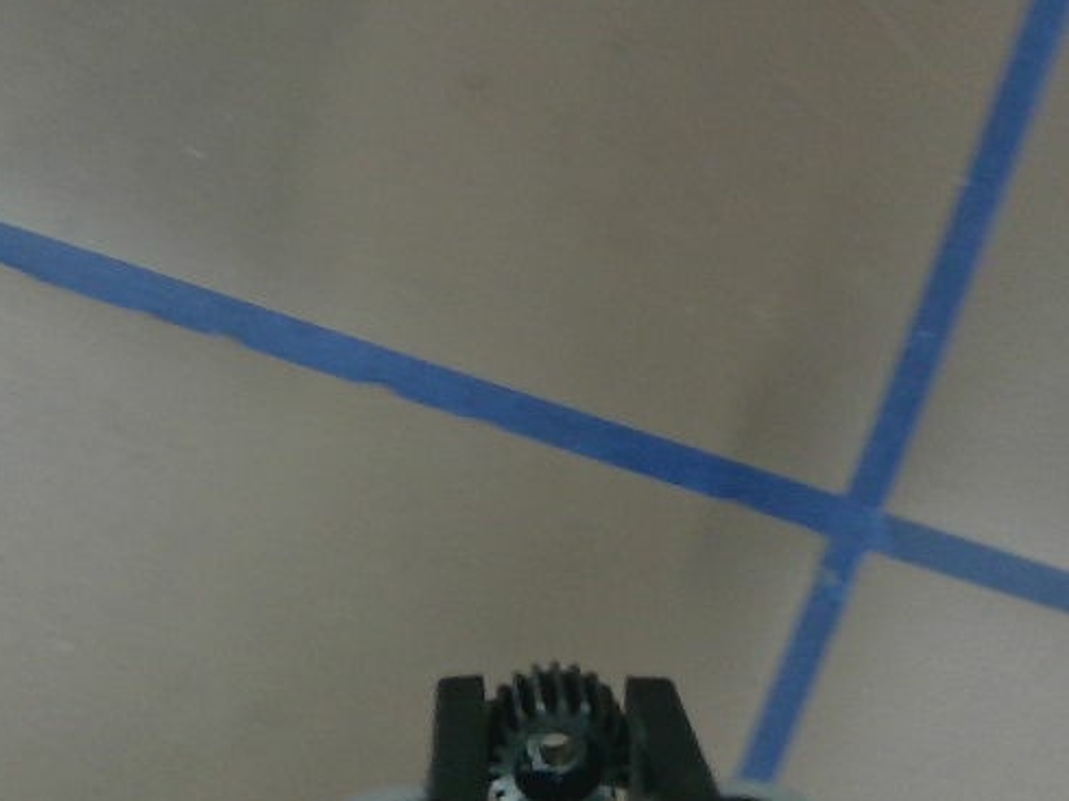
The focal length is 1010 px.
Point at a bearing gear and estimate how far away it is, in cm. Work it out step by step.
Location: (555, 721)
Endpoints: (492, 746), (623, 742)
Span in pixels = √((623 − 492)² + (746 − 742)²) = 131 px
True span ≈ 1.8 cm
Depth = focal length × true span ÷ span in pixels = 1010 × 1.8 ÷ 131 = 13.9 cm
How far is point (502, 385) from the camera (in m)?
0.234
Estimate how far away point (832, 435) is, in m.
0.237
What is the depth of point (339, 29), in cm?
21.9
